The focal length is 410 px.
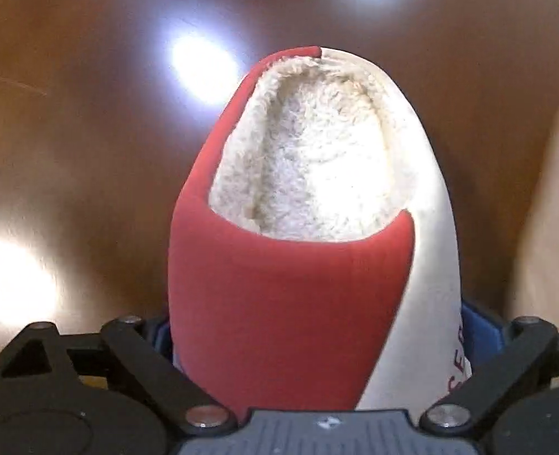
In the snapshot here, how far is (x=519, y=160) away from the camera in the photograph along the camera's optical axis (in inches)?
8.53

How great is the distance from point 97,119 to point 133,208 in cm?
6.9

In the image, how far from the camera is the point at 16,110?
243mm

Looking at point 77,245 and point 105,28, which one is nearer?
point 77,245

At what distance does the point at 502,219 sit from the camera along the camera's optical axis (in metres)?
0.204

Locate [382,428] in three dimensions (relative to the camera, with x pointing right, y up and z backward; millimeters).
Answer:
(15, -31, -57)

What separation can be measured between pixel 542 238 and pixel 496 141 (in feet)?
0.231

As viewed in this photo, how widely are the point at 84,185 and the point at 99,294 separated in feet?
0.212

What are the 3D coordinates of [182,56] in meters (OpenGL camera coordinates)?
(-0.066, 0.109, -0.250)

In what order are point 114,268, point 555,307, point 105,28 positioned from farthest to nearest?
point 105,28, point 114,268, point 555,307

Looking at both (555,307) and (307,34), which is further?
(307,34)

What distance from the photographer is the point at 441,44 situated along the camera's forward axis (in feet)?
0.818

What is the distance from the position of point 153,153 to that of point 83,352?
16.1 cm

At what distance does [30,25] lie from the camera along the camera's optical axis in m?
0.276

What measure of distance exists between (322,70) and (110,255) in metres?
0.140

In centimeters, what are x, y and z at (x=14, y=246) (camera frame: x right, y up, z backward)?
(-15.7, -1.4, -20.9)

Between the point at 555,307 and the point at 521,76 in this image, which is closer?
the point at 555,307

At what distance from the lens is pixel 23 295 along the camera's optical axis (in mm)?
200

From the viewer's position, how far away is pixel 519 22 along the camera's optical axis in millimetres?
260

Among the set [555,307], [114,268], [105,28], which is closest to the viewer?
[555,307]

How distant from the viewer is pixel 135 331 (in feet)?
0.298

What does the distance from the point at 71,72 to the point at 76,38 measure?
36mm

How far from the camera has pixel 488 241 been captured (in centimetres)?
20.0
